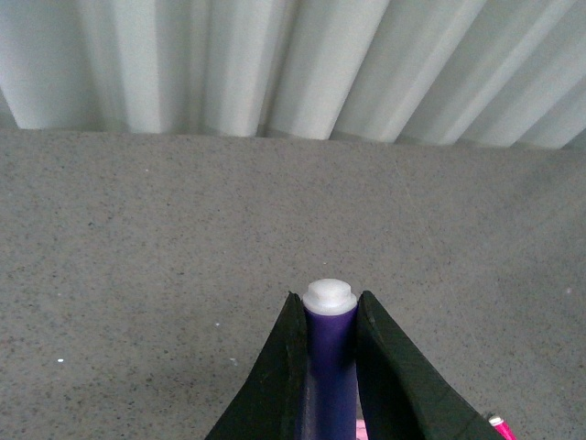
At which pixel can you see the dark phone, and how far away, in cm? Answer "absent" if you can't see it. absent
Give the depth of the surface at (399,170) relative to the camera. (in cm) 55.7 cm
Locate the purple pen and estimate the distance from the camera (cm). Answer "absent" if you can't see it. (330,367), 7.3 cm
